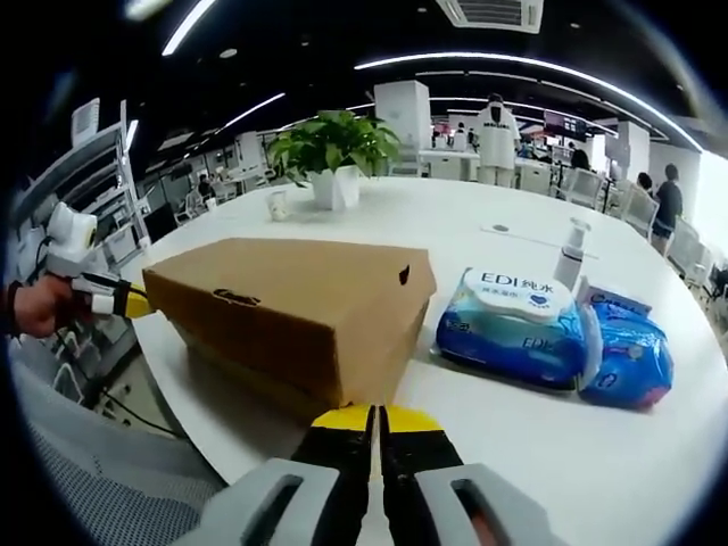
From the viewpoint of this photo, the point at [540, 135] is 3.85 m away.
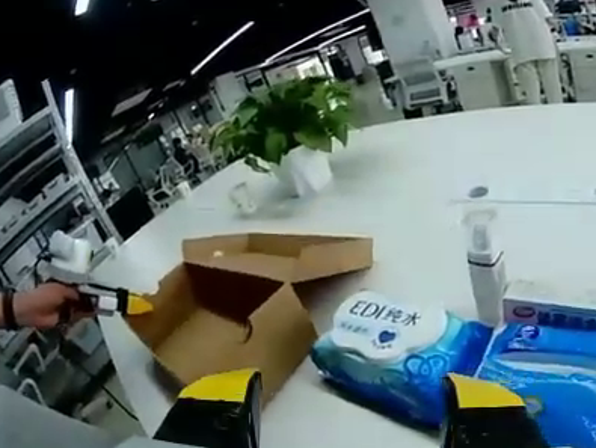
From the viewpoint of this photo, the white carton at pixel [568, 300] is 0.17 m away.
